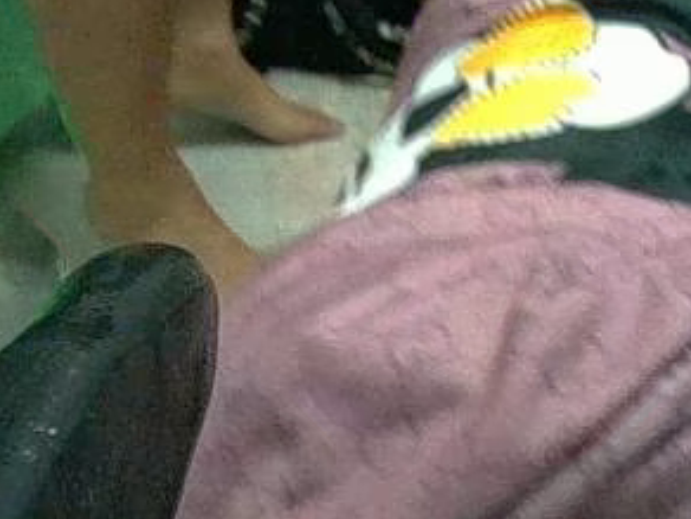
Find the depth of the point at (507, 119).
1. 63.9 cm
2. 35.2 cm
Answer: 2
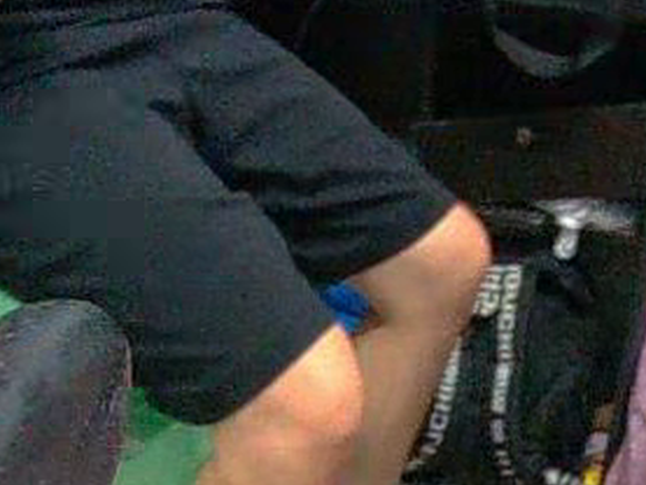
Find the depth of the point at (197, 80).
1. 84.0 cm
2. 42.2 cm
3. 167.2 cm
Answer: 1
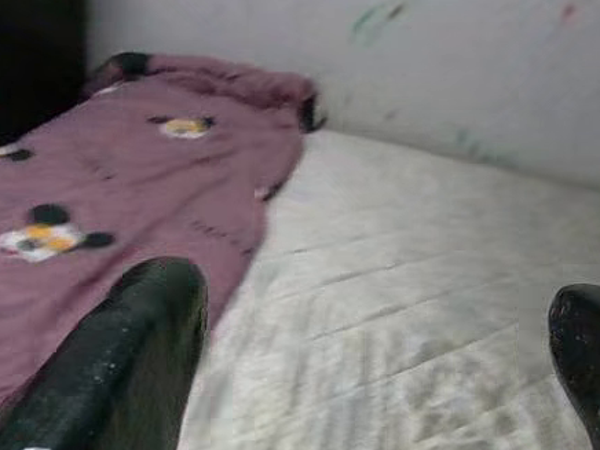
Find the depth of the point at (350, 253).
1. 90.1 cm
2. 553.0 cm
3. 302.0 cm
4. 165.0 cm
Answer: 1
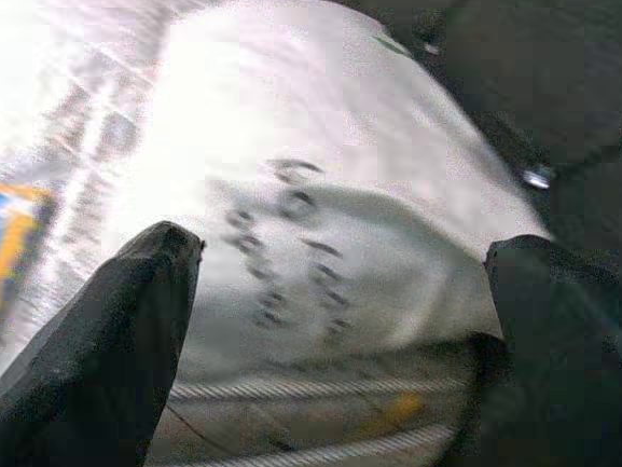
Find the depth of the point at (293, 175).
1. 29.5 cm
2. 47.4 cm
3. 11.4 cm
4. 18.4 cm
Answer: 1
